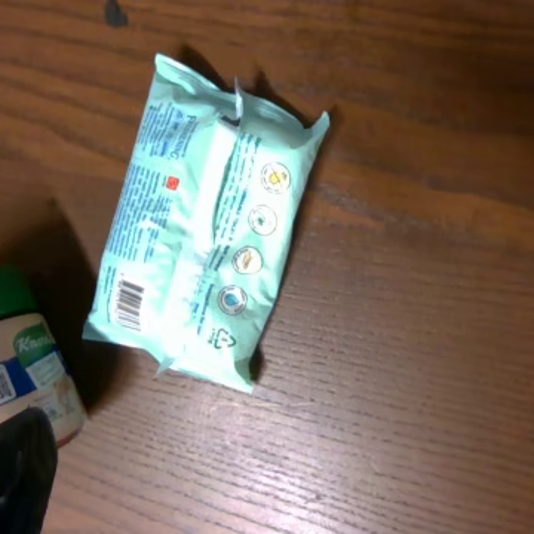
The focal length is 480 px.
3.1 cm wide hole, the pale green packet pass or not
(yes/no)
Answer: No
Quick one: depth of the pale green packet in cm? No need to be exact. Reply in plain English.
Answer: Looking through the camera, the pale green packet is about 20 cm away.
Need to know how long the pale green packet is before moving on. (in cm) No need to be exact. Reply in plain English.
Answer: Based on the photo, the length of the pale green packet is estimated at 13 cm.
